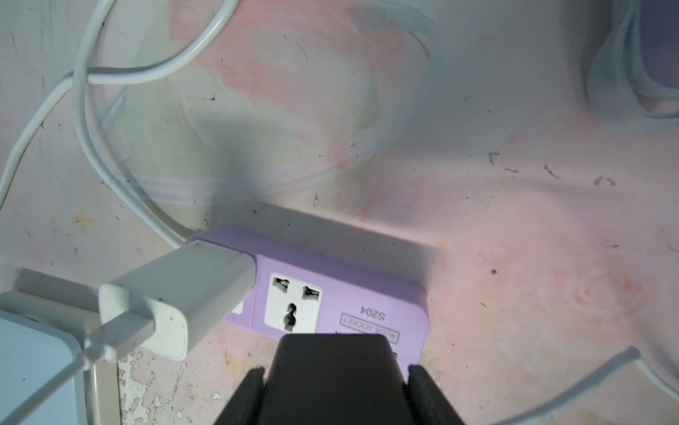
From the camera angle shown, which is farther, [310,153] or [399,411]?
[310,153]

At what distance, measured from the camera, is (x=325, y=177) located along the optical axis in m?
0.186

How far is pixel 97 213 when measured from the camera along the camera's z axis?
0.233 meters

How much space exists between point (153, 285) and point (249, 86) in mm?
131

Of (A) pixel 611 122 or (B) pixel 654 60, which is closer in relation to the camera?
(B) pixel 654 60

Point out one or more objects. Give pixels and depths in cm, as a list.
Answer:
- black plug (335, 392): 8.0 cm

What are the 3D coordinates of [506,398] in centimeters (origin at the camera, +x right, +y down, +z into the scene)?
(10.6, 11.0, 17.7)

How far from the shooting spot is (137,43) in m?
0.204

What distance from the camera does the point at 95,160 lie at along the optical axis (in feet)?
0.723

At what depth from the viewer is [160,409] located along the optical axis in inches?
9.62

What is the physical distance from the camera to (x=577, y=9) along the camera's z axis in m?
0.148

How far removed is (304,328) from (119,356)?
9.4cm

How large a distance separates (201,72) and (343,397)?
0.685 feet

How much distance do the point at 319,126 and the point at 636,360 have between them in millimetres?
222

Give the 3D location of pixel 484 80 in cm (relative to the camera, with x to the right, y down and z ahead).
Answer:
(8.1, -6.8, 16.0)

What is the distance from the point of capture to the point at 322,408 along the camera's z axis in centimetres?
7.4

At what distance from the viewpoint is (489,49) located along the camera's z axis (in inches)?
6.22

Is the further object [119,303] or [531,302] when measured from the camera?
[531,302]
